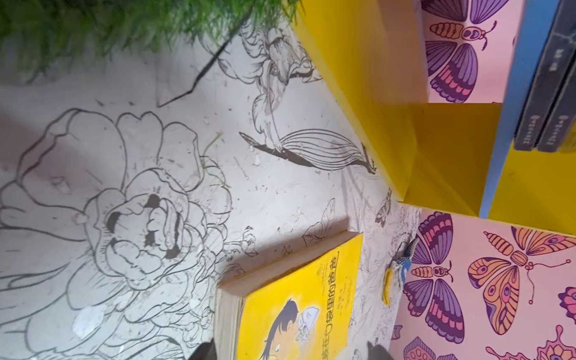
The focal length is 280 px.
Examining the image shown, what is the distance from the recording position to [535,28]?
5.84 inches

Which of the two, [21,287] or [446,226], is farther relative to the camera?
[446,226]

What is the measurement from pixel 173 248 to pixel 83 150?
61mm

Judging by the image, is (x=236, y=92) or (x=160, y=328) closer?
(x=160, y=328)

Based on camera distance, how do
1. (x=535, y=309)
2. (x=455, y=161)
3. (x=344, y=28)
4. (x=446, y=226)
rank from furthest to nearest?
(x=446, y=226), (x=535, y=309), (x=455, y=161), (x=344, y=28)

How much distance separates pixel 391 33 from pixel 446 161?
0.278 metres

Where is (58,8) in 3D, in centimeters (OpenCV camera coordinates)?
(-6.2, -4.3, 8.0)

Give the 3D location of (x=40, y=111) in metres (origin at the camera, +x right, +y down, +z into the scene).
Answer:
(-0.085, -0.022, 0.100)

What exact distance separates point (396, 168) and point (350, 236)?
0.185 meters

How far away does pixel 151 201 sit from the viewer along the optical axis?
0.445 feet

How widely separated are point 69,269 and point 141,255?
2.8 centimetres

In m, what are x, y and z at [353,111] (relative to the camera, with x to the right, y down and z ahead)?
(0.065, -0.062, 0.284)

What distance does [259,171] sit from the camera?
0.646ft

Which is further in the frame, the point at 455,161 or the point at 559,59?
the point at 455,161

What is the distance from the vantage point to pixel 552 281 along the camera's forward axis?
0.639 metres

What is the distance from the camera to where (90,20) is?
0.088 meters

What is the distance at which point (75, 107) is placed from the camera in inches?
4.25

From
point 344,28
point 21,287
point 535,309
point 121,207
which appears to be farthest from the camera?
point 535,309

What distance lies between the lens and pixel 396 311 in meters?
0.709

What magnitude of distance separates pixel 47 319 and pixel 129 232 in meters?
0.041

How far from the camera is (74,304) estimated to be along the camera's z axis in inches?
4.46

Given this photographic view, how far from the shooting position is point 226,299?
0.560 feet

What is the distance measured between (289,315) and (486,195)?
31.5cm
